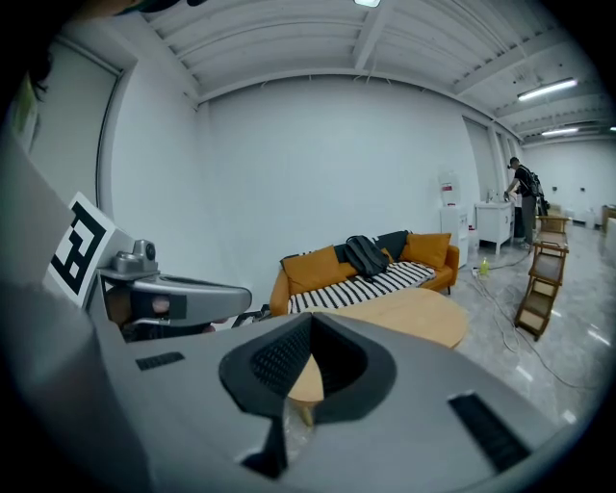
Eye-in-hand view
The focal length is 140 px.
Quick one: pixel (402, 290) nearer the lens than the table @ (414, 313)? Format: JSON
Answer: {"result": false}
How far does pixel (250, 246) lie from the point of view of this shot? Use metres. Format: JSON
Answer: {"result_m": 1.500}
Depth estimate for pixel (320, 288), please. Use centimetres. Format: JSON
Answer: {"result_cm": 123.9}
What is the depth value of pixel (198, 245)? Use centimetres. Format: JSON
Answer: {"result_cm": 114.9}
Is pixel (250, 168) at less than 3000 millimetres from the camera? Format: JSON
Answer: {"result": true}
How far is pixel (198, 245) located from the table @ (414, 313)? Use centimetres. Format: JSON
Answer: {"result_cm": 170.3}
